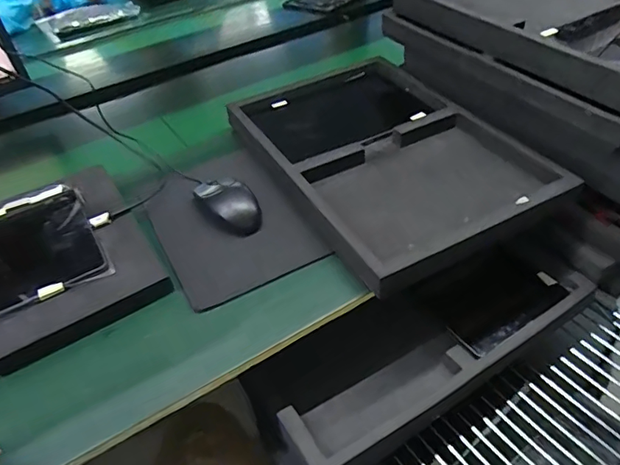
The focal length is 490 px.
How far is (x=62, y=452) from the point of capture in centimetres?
41.6

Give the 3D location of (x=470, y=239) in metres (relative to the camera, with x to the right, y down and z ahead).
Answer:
(0.172, 0.007, 0.530)

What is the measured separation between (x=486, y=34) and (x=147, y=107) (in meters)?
0.634

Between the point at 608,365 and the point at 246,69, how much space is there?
85.0 centimetres

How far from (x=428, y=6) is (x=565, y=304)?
0.471 metres

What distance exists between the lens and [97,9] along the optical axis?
1216 millimetres

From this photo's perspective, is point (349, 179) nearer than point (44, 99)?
Yes

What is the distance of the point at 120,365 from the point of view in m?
0.473

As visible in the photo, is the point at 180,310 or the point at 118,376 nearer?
the point at 118,376

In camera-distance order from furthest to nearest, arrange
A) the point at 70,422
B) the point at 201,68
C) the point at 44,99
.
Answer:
the point at 201,68 → the point at 44,99 → the point at 70,422

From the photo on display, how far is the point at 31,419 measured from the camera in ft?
1.465

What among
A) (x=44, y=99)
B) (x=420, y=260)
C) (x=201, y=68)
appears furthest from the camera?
(x=201, y=68)

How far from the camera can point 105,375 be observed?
1.528 ft

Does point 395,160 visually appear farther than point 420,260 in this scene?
Yes

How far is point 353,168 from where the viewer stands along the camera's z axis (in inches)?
26.05

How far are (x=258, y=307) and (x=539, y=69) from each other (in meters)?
0.463

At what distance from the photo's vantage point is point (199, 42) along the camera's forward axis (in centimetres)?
112.9

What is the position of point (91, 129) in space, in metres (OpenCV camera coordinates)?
(-0.385, -0.183, 0.874)

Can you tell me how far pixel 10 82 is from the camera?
815 mm

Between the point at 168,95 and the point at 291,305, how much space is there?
2.094ft

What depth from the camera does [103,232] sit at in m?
0.573

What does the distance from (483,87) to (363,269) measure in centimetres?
34.2

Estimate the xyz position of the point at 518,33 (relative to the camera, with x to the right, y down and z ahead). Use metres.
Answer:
(0.268, -0.257, 0.638)
